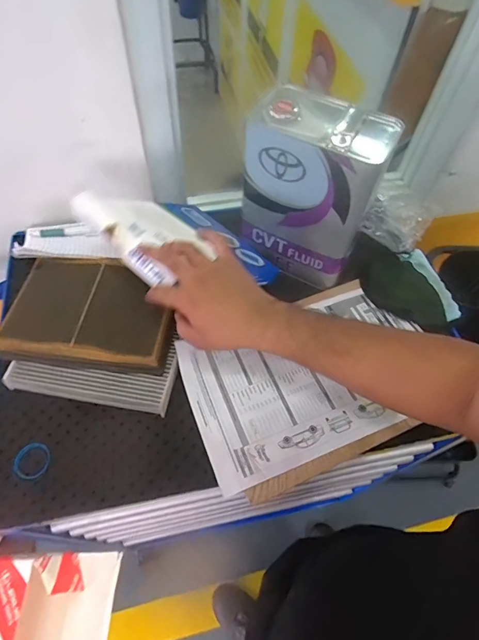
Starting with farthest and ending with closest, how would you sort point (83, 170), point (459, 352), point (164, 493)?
point (83, 170)
point (164, 493)
point (459, 352)

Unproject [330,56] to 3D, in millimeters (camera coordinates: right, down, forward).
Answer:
(234, -675, 993)

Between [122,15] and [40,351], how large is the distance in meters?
0.42

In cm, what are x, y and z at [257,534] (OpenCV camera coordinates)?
(6.0, 69.7, 125.9)

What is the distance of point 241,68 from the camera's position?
179.7 cm

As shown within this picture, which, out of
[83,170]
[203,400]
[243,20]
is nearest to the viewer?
[203,400]

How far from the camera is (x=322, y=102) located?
0.49 metres

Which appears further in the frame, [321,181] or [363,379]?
[321,181]

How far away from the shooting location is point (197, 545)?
1.22 m

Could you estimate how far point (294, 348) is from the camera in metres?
0.40

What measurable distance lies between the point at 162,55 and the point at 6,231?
0.39 metres

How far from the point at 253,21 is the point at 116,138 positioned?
52.74 inches

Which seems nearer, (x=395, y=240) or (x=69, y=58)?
(x=69, y=58)

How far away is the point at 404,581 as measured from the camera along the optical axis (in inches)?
17.23

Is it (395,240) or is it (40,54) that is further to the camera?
(395,240)

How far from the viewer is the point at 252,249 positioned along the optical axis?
0.64 meters

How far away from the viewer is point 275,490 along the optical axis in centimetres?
46.0

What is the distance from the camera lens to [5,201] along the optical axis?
63.3cm

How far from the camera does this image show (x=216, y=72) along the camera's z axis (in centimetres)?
245.1

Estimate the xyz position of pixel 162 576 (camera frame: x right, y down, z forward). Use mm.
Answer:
(-231, 766, 1158)

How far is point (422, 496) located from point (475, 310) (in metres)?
0.91

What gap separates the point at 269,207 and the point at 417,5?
0.46 metres

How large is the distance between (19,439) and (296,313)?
0.38m
